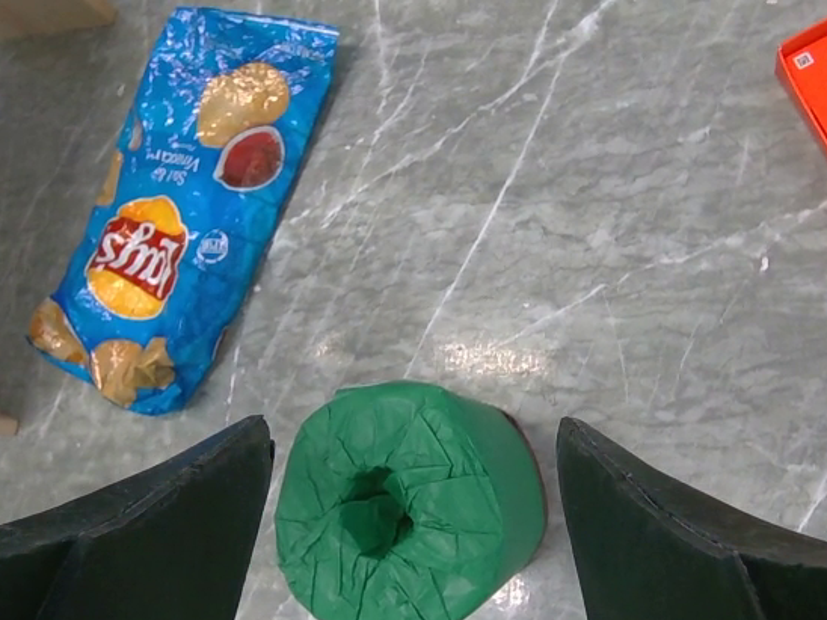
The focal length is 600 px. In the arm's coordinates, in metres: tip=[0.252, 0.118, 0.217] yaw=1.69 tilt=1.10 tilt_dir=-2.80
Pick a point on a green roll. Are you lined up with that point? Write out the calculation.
Green roll: at (412, 504)
Spot straight below the gripper: (570, 450)
Gap right in the picture ≈ -0.043 m
Gap up in the picture ≈ -0.024 m
Picture right, in the arm's axes = (cos(yaw), sin(yaw)) = (cos(1.69), sin(1.69)) = (-0.119, 0.993)
Picture up, in the arm's axes = (-sin(yaw), cos(yaw)) = (-0.993, -0.119)
Move = gap right * picture right + gap up * picture up = -0.043 * (-0.119, 0.993) + (-0.024) * (-0.993, -0.119) = (0.029, -0.040) m
Goal = tip + move = (0.252, 0.118) + (0.029, -0.040) = (0.281, 0.078) m
Distance to move = sqrt(0.029^2 + (-0.040)^2) = 0.049 m
Lined up (within 0.02 m)? 0.049 >= 0.02, so no
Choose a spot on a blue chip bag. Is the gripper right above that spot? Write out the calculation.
Blue chip bag: at (215, 136)
Spot straight below the gripper: (570, 450)
Gap right in the picture ≈ -0.252 m
Gap up in the picture ≈ 0.237 m
Picture right, in the arm's axes = (cos(yaw), sin(yaw)) = (cos(1.69), sin(1.69)) = (-0.119, 0.993)
Picture up, in the arm's axes = (-sin(yaw), cos(yaw)) = (-0.993, -0.119)
Move = gap right * picture right + gap up * picture up = -0.252 * (-0.119, 0.993) + 0.237 * (-0.993, -0.119) = (-0.205, -0.278) m
Goal = tip + move = (0.252, 0.118) + (-0.205, -0.278) = (0.047, -0.160) m
Distance to move = sqrt((-0.205)^2 + (-0.278)^2) = 0.345 m
Lined up (within 0.02 m)? 0.345 >= 0.02, so no
